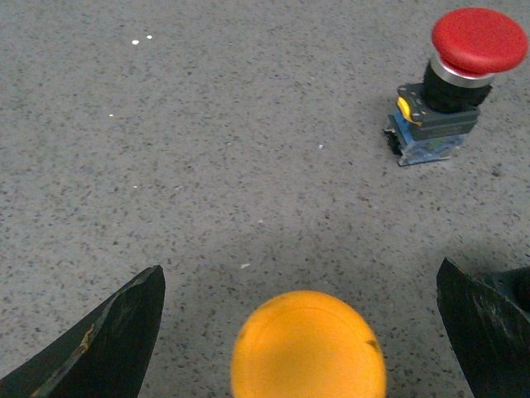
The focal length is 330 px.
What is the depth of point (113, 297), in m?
0.081
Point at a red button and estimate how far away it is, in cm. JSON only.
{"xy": [477, 41], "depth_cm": 13.8}
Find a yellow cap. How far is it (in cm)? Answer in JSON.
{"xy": [304, 346], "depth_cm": 8.1}
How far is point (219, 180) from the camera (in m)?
0.193
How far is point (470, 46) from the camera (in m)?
0.137
